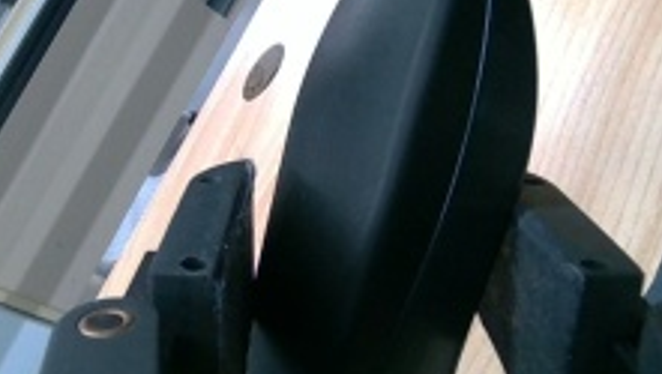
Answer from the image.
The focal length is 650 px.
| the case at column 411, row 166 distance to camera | 0.08 m |
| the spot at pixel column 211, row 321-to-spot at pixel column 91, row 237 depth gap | 1.41 m |
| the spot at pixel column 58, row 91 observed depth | 1.39 m |
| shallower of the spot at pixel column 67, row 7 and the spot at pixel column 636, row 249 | the spot at pixel column 636, row 249 |
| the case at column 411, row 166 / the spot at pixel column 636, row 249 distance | 0.14 m |
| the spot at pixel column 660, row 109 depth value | 0.21 m |
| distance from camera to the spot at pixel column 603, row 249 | 0.08 m |
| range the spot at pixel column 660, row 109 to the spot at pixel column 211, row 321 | 0.19 m |
